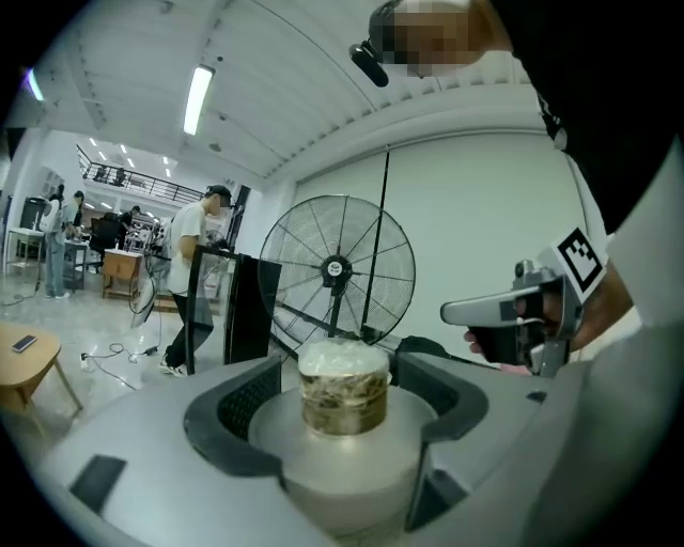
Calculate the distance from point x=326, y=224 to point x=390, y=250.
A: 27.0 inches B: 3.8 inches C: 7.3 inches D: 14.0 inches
D: 14.0 inches
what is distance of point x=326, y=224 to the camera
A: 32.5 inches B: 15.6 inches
A: 32.5 inches
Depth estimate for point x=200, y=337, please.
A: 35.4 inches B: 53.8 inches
A: 35.4 inches
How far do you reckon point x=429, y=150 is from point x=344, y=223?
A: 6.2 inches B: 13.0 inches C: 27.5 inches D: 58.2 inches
D: 58.2 inches
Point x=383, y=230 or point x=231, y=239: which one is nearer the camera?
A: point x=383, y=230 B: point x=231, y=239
A: point x=383, y=230
